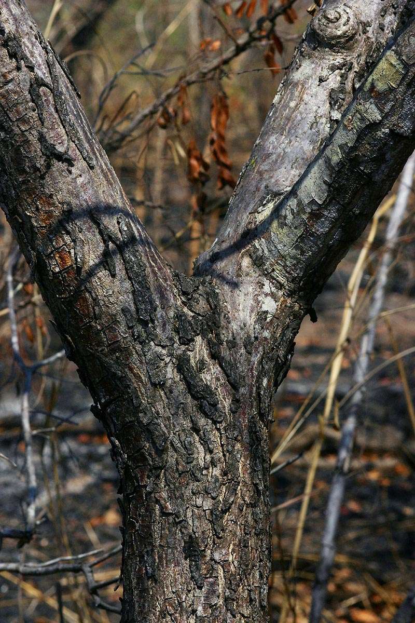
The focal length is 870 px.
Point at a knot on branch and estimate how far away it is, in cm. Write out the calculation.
Pixel: (336, 26)
Edge pixels: (312, 26), (358, 26)
Size in the image = 358 − 312 = 46 px
Actual size ≈ 5.0 cm
Distance from the camera = focal length × actual size / size in the image = 870 × 5.0 / 46 = 94.6 cm
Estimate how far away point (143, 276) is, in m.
0.857
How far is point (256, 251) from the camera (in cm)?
90.5
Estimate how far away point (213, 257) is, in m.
0.925
